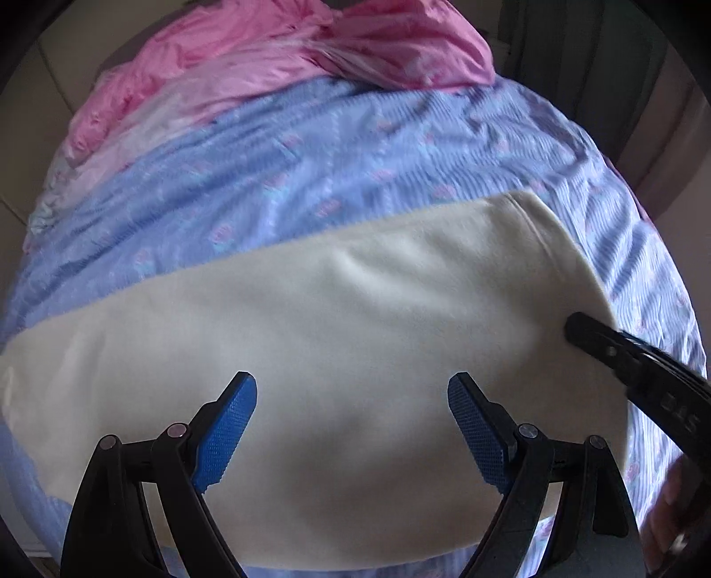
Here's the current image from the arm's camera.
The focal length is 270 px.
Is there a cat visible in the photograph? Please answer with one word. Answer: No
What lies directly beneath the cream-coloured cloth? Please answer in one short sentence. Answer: The cream-coloured cloth lies on a blue sheet with a floral pattern.
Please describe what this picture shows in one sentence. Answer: A gripper with blue-padded fingers is positioned over a bed on which a cream-coloured cloth lies on a patterned blue sheet, with bunched pink fabric at the far end.
The spot at (438, 284) — depth, in cm? Answer in JSON. Answer: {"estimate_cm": 18.3}
For my depth test, please say which of the blue striped floral sheet @ (311, 178) and the spot at (437, 268) is the farther object. Answer in JSON. Answer: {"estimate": "blue striped floral sheet @ (311, 178)"}
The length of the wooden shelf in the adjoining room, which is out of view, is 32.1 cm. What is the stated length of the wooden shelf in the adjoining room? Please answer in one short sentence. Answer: The stated length of the wooden shelf is 32.1 cm.
Estimate the camera's range to the spot at (445, 515). (in cm) Answer in JSON. Answer: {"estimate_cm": 12.1}
Guess how far the spot at (483, 125) is from the lens. (in cm) Answer in JSON. Answer: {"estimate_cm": 24.5}
